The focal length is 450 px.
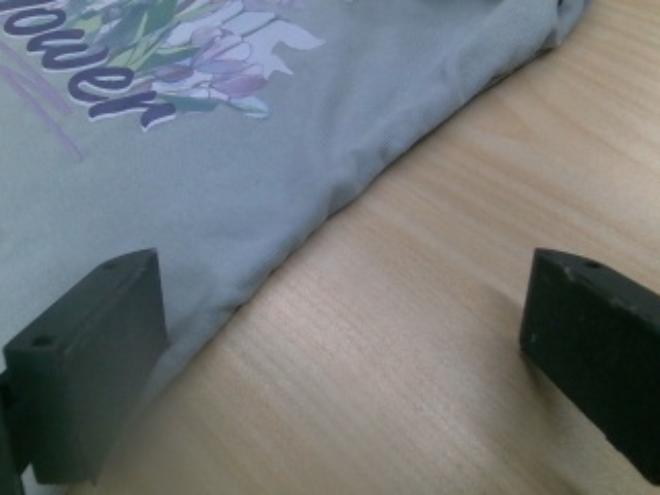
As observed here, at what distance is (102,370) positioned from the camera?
0.211ft

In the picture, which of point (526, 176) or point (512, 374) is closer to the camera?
point (512, 374)

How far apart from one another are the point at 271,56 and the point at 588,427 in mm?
132

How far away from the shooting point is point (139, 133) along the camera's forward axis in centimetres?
12.9

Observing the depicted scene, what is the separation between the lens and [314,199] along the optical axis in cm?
11.7

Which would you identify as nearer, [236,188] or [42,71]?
[236,188]

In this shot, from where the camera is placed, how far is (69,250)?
11.0 centimetres

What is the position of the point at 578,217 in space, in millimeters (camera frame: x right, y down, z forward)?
(65, -8, 121)

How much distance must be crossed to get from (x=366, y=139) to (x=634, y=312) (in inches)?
3.05

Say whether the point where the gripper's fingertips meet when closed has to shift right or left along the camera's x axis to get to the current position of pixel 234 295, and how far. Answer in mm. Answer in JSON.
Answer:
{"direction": "left", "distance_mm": 25}

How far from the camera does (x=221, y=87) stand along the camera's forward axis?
13.8 centimetres

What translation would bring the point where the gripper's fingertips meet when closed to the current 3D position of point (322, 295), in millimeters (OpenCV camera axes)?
(-4, 5, -5)

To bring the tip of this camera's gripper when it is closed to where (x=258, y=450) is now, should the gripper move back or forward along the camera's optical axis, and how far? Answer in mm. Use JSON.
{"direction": "back", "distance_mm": 22}

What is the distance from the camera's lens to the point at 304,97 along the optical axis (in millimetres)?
135

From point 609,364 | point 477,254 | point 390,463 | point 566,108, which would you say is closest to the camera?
point 609,364

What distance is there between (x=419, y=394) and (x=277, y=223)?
2.08 inches

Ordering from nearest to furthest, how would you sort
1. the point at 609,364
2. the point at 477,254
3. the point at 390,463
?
the point at 609,364 < the point at 390,463 < the point at 477,254

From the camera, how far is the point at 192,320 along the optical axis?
10.2cm

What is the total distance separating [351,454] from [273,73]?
0.111 meters

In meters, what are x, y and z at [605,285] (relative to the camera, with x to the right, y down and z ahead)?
(0.043, 0.006, 0.073)

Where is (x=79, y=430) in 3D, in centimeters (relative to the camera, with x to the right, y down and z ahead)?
(-3.4, 2.5, 5.9)

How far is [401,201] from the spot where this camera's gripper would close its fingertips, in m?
0.027

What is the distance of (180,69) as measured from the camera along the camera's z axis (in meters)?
0.141

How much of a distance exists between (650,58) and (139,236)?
16.9 cm

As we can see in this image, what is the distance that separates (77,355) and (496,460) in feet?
0.264

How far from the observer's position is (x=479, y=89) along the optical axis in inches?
5.33

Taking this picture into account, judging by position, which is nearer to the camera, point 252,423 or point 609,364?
point 609,364
